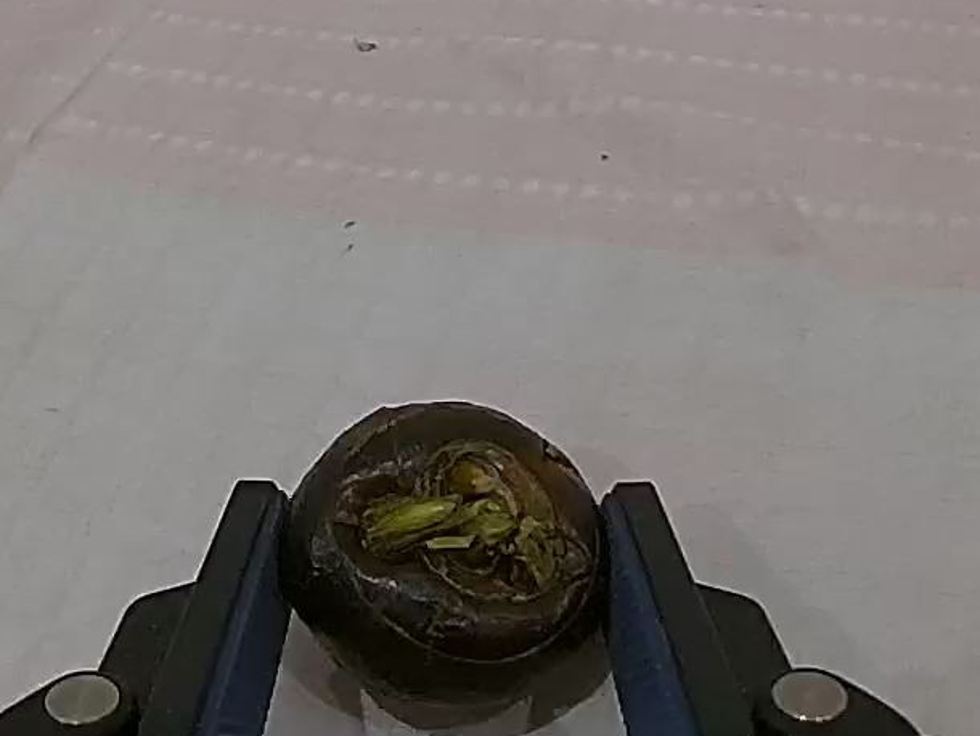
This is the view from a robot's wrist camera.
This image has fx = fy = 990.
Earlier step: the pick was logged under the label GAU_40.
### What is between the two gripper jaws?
A dark round object with greenish stem stubs

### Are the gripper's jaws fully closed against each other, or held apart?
Held apart, around an object

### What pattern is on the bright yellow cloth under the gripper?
The cloth is not bright yellow; it is pale white and pinkish, with rows of white dashes on the pinkish part.

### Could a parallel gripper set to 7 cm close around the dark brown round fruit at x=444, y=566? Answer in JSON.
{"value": true}

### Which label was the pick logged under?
GAU_40

